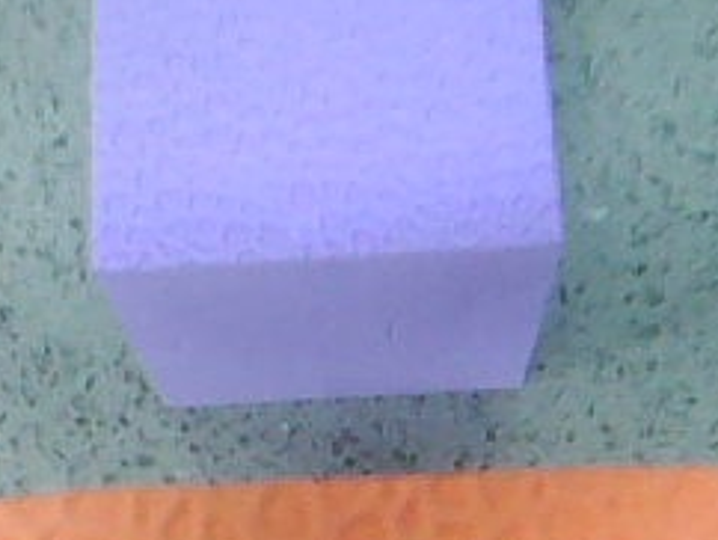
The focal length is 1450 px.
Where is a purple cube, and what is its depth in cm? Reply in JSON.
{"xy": [327, 194], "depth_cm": 18.4}
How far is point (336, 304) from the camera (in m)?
0.197
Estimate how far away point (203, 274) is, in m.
0.186
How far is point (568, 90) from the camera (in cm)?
25.2
